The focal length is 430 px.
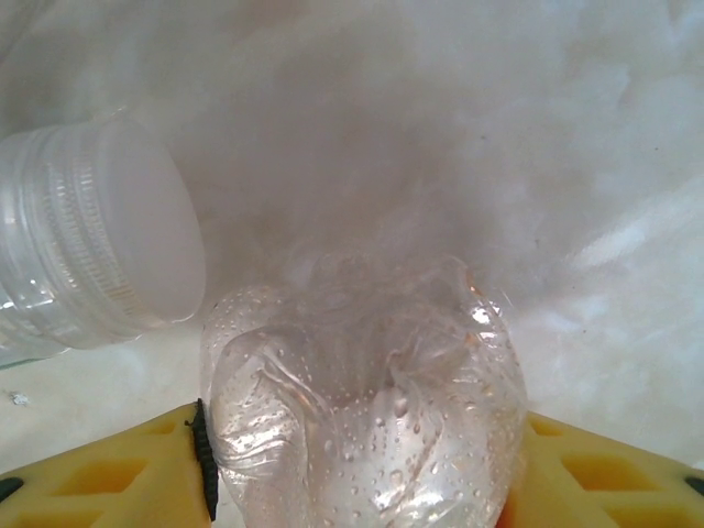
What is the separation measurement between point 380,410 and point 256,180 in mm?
64

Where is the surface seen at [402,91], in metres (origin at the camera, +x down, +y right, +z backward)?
(-0.042, 0.012, -0.102)

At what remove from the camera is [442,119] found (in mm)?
104

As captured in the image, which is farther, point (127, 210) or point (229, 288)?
point (229, 288)

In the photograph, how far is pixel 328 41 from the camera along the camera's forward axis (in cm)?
9.9

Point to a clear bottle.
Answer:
[363,385]

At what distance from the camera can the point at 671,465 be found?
0.066m

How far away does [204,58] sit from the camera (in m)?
0.099

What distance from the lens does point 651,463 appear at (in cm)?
6.7

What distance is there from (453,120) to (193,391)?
0.329 feet

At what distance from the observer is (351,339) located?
77 mm

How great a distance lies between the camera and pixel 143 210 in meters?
0.081

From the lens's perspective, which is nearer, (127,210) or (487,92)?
(127,210)

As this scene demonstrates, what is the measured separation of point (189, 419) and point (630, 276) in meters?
0.116

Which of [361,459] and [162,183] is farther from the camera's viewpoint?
[162,183]

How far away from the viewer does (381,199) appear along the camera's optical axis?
10.9cm

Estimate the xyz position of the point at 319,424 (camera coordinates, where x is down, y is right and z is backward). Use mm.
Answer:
(26, -5, -72)

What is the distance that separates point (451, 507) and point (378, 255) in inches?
2.41
